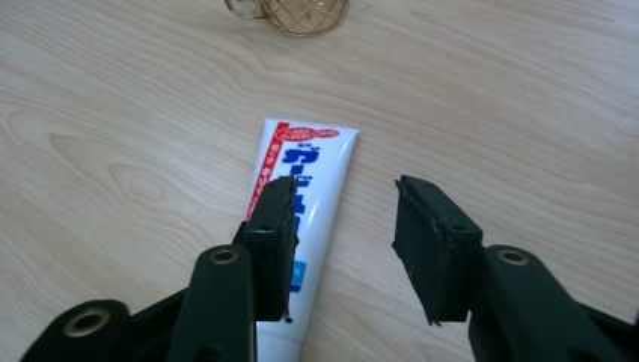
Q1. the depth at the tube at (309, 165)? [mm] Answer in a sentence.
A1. From where the picture was taken, the tube at (309, 165) is about 187 millimeters away.

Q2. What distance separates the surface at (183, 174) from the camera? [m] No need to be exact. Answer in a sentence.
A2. The distance between the lens and the surface at (183, 174) is 0.21 meters.

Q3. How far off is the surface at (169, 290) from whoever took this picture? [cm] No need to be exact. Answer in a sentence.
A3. The distance between the lens and the surface at (169, 290) is 18 centimeters.

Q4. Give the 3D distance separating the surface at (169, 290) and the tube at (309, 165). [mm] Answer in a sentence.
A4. The tube at (309, 165) lies at a distance from the surface at (169, 290) of about 103 millimeters.

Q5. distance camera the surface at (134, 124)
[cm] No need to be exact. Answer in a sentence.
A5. Relative to the camera, the surface at (134, 124) sits at a depth of 23 centimeters.

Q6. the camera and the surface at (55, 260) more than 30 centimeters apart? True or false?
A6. false

